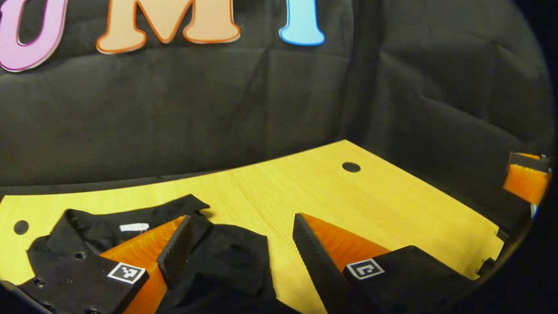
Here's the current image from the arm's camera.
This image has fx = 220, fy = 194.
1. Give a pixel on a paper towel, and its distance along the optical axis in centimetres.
The camera can't see the paper towel from here.
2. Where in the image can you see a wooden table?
(400, 207)
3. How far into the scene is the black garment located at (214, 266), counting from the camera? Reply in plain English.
The black garment located at (214, 266) sits 25.8 cm from the camera.
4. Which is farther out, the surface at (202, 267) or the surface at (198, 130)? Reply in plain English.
Comparing how far the surface at (202, 267) and the surface at (198, 130) are from the camera, the farther is the surface at (198, 130).
